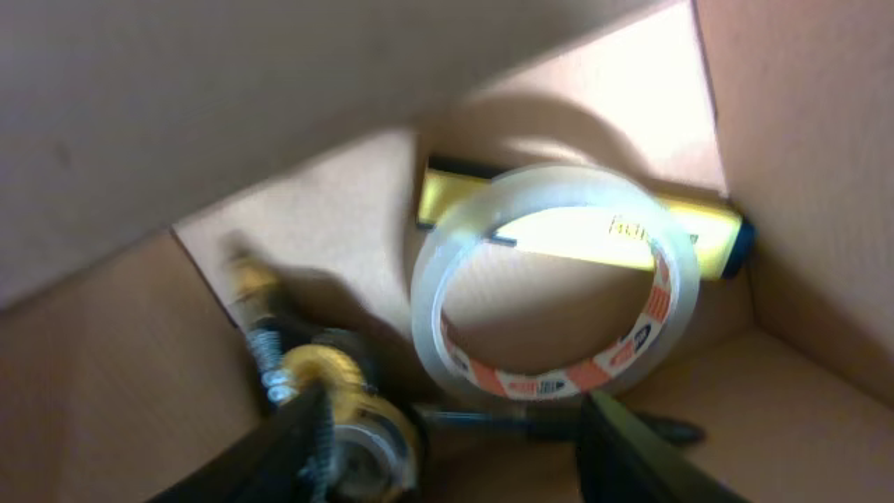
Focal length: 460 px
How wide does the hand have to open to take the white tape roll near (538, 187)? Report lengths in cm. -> 9.0 cm
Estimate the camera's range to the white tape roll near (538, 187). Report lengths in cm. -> 12.4 cm
